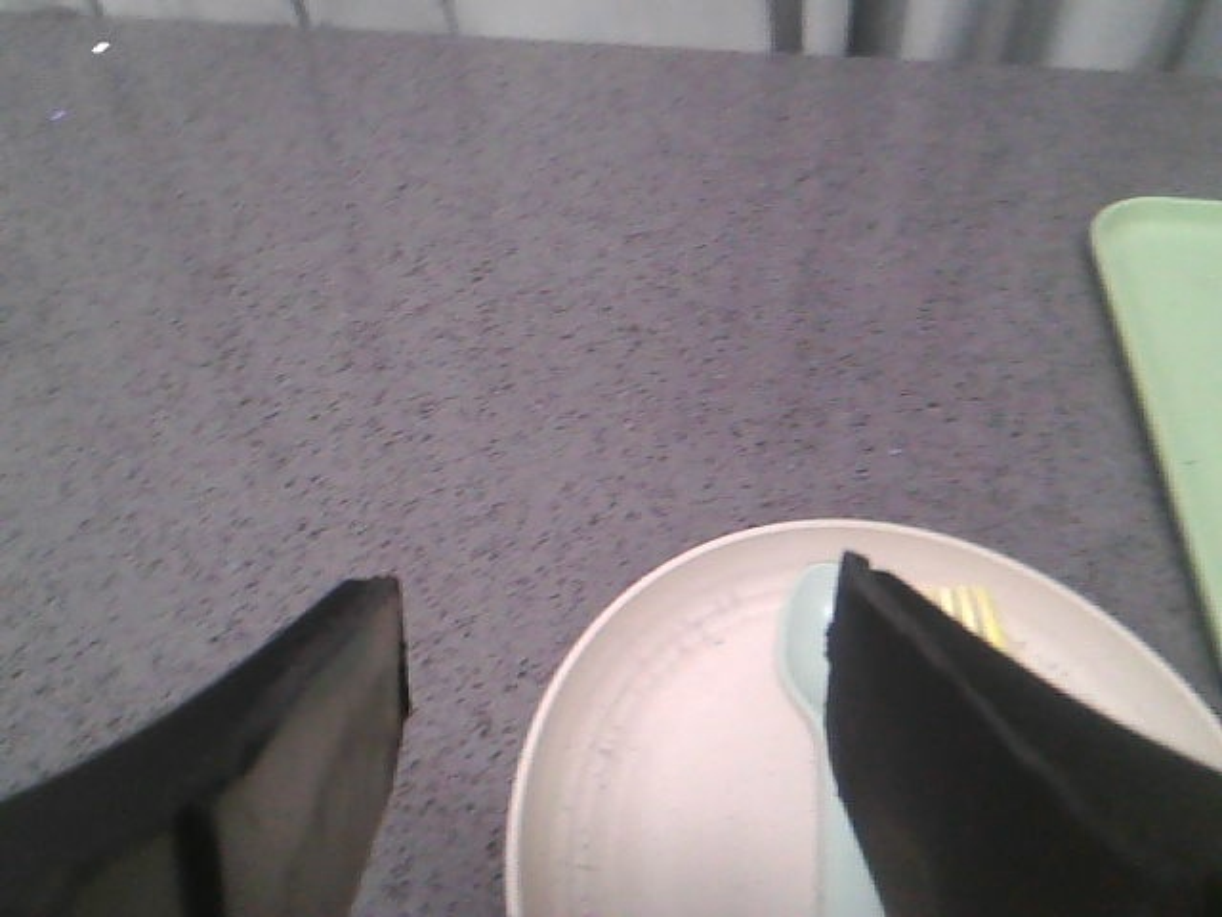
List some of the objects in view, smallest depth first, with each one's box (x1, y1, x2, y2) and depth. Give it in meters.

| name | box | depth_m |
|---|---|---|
| light green spoon | [779, 564, 884, 917] | 0.255 |
| white plate | [506, 520, 1222, 917] | 0.281 |
| yellow fork | [922, 585, 1006, 651] | 0.296 |
| green tray | [1090, 197, 1222, 659] | 0.416 |

